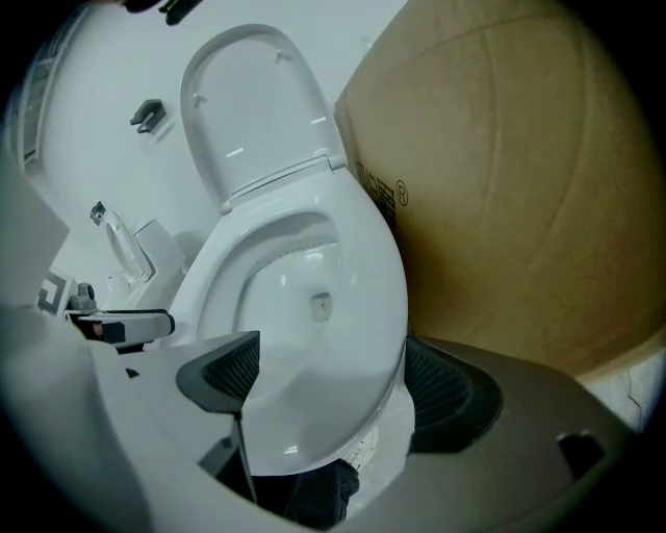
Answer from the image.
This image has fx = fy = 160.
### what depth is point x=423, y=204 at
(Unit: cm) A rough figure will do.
Close to 14 cm.

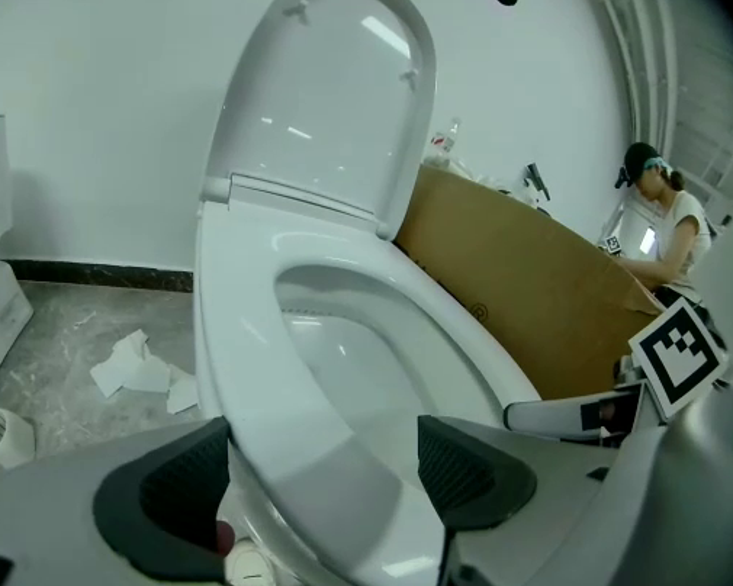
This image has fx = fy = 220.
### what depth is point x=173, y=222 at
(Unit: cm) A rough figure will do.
Close to 50 cm.

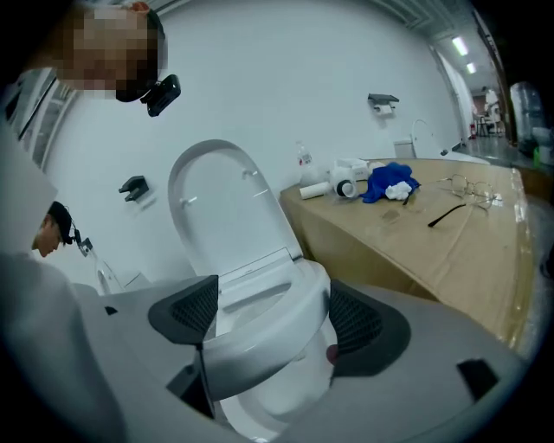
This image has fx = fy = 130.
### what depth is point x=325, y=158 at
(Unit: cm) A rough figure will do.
Close to 69 cm.

